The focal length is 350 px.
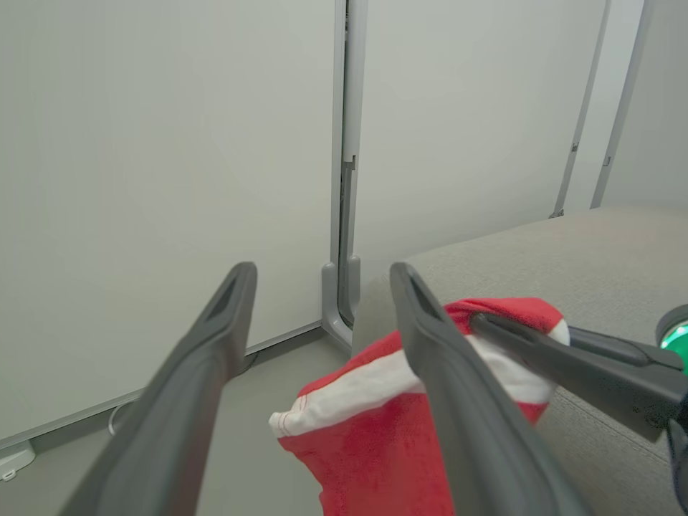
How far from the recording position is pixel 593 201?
4.582ft

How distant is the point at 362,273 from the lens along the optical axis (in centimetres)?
96.6

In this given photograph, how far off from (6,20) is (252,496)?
2.599 feet

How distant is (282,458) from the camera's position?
25.84 inches

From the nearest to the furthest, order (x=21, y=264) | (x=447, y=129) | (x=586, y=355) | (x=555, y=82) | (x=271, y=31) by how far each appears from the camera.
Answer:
(x=586, y=355)
(x=21, y=264)
(x=271, y=31)
(x=447, y=129)
(x=555, y=82)

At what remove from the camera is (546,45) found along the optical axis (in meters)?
1.050

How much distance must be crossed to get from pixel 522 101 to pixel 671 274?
0.742 m

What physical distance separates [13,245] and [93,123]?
22.0 centimetres

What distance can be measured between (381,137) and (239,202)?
37.5 cm

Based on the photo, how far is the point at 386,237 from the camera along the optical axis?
0.971 meters

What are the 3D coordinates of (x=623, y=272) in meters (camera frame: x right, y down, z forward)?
(0.447, 0.023, 0.559)

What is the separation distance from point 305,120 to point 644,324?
2.107ft

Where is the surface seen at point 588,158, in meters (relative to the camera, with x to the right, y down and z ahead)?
(0.960, -0.393, 1.359)

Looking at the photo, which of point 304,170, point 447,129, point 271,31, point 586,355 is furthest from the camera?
point 447,129

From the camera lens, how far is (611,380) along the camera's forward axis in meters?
0.128

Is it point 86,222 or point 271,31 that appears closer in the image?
point 86,222

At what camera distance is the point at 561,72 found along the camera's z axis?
1152mm

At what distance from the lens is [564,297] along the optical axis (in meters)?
0.497

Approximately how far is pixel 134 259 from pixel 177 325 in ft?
0.537

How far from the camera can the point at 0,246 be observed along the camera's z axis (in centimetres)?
48.6

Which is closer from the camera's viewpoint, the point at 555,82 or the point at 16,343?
the point at 16,343

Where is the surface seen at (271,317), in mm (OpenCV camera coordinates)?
(-173, 141, 833)

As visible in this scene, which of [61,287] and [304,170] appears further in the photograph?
[304,170]
